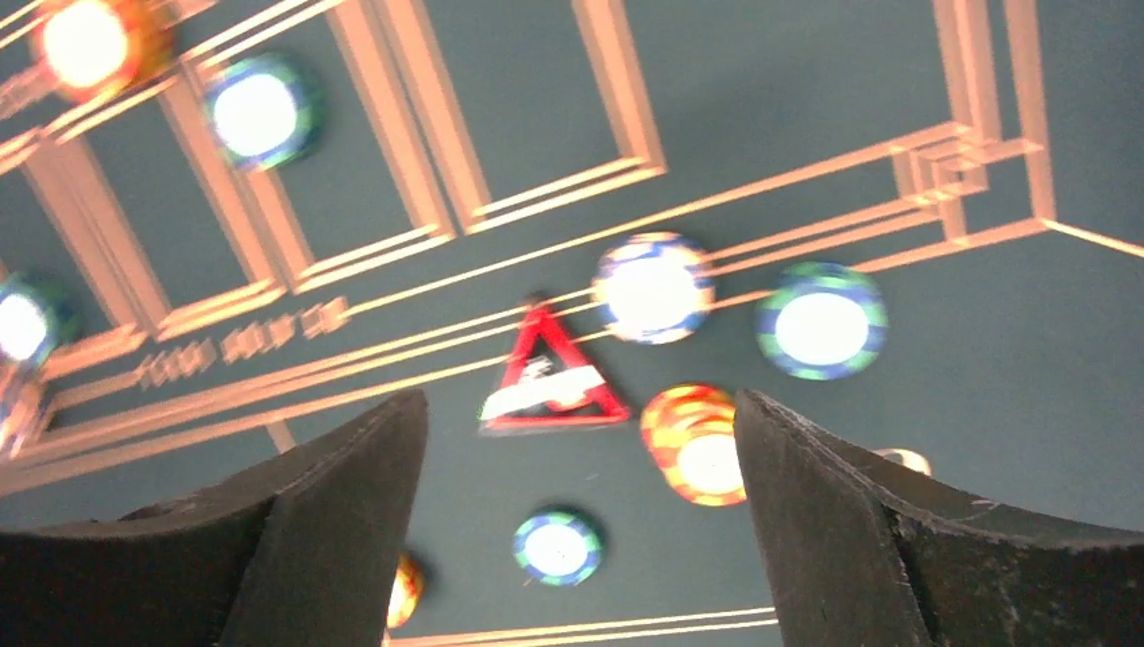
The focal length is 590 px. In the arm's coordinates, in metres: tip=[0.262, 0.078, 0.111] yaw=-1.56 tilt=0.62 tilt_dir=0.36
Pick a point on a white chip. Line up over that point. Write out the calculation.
White chip: pixel (652, 287)
Going straight down, the gripper lands at: (636, 340)
Offset right in the picture ≈ 0.007 m
Offset up in the picture ≈ 0.025 m
Picture right, in the arm's axes = (cos(yaw), sin(yaw)) = (cos(-1.56), sin(-1.56)) = (0.011, -1.000)
Picture up, in the arm's axes = (-sin(yaw), cos(yaw)) = (1.000, 0.011)
Move = offset right · picture right + offset up · picture up = 0.007 · (0.011, -1.000) + 0.025 · (1.000, 0.011) = (0.025, -0.007) m
Goal = tip + move = (0.262, 0.078) + (0.025, -0.007) = (0.287, 0.071) m
Distance to move = √(0.025² + (-0.007)²) = 0.026 m
Lined up before the move (within 0.02 m)? 0.026 ≥ 0.02, so no
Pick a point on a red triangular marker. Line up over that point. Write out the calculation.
Red triangular marker: pixel (553, 378)
Going straight down, the gripper lands at: (636, 340)
Offset right in the picture ≈ -0.034 m
Offset up in the picture ≈ -0.017 m
Picture right, in the arm's axes = (cos(yaw), sin(yaw)) = (cos(-1.56), sin(-1.56)) = (0.011, -1.000)
Picture up, in the arm's axes = (-sin(yaw), cos(yaw)) = (1.000, 0.011)
Move = offset right · picture right + offset up · picture up = -0.034 · (0.011, -1.000) + (-0.017) · (1.000, 0.011) = (-0.017, 0.034) m
Goal = tip + move = (0.262, 0.078) + (-0.017, 0.034) = (0.245, 0.112) m
Distance to move = √((-0.017)² + 0.034²) = 0.038 m
Lined up before the move (within 0.02 m)? 0.038 ≥ 0.02, so no
